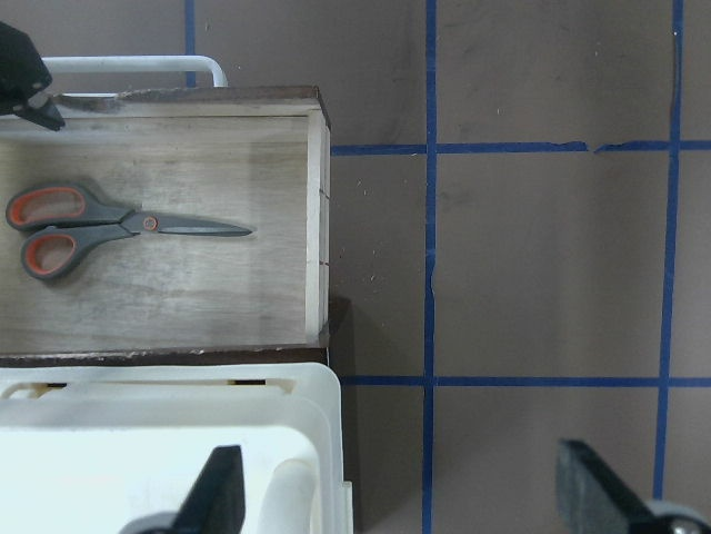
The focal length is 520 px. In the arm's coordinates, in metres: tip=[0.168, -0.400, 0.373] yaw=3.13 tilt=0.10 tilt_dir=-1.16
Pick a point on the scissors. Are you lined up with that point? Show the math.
Scissors: pixel (78, 223)
Where the gripper would land: (388, 320)
Error right in the picture ≈ -0.248 m
Error up in the picture ≈ 0.098 m
Picture right, in the arm's axes = (cos(yaw), sin(yaw)) = (cos(3.13), sin(3.13)) = (-1.000, 0.012)
Picture up, in the arm's axes = (-sin(yaw), cos(yaw)) = (-0.012, -1.000)
Move = error right × picture right + error up × picture up = -0.248 × (-1.000, 0.012) + 0.098 × (-0.012, -1.000) = (0.247, -0.101) m
New position = tip + move = (0.168, -0.400) + (0.247, -0.101) = (0.415, -0.501) m
Distance to move = √(0.247² + (-0.101)²) = 0.267 m
Lined up (within 0.02 m)? 0.267 ≥ 0.02, so no
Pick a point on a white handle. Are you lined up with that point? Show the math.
White handle: pixel (100, 63)
Where the gripper would land: (388, 320)
Error right in the picture ≈ -0.210 m
Error up in the picture ≈ 0.214 m
Picture right, in the arm's axes = (cos(yaw), sin(yaw)) = (cos(3.13), sin(3.13)) = (-1.000, 0.012)
Picture up, in the arm's axes = (-sin(yaw), cos(yaw)) = (-0.012, -1.000)
Move = error right × picture right + error up × picture up = -0.210 × (-1.000, 0.012) + 0.214 × (-0.012, -1.000) = (0.207, -0.217) m
New position = tip + move = (0.168, -0.400) + (0.207, -0.217) = (0.375, -0.617) m
Distance to move = √(0.207² + (-0.217)²) = 0.300 m
Lined up (within 0.02 m)? 0.300 ≥ 0.02, so no
